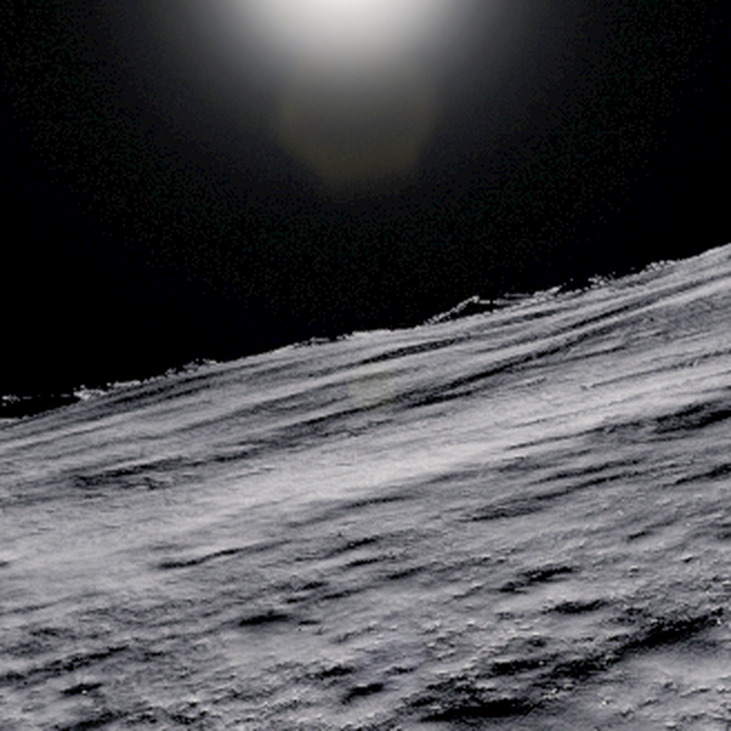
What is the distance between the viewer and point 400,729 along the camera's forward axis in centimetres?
528

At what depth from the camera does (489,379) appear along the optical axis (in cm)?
2960

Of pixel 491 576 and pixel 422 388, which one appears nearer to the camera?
pixel 491 576

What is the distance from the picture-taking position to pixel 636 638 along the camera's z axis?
19.0ft

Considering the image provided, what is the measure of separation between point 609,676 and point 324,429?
24.9 metres

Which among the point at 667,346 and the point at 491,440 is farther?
the point at 667,346

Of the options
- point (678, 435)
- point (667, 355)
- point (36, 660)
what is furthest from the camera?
point (667, 355)

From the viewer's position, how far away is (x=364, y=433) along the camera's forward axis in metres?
25.8

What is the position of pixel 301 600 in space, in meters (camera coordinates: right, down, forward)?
(-0.85, 3.18, 9.16)

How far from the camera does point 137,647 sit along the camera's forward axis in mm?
8944

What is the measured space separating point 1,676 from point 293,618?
4.23 metres

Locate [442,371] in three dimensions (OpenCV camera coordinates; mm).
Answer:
(4115, 581, 38502)

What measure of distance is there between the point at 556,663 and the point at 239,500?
1390 centimetres

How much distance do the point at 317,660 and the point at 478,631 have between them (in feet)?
5.64

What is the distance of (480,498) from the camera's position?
486 inches

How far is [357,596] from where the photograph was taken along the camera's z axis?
28.8 ft

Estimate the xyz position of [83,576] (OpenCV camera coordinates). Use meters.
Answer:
(-5.74, 4.33, 14.08)

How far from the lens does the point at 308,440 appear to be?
28.1m

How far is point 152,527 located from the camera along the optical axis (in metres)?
17.8

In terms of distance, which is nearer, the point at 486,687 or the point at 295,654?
the point at 486,687

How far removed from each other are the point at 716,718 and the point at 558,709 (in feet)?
3.66

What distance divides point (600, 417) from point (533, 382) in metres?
9.14

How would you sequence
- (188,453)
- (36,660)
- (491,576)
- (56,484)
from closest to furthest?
1. (491,576)
2. (36,660)
3. (56,484)
4. (188,453)
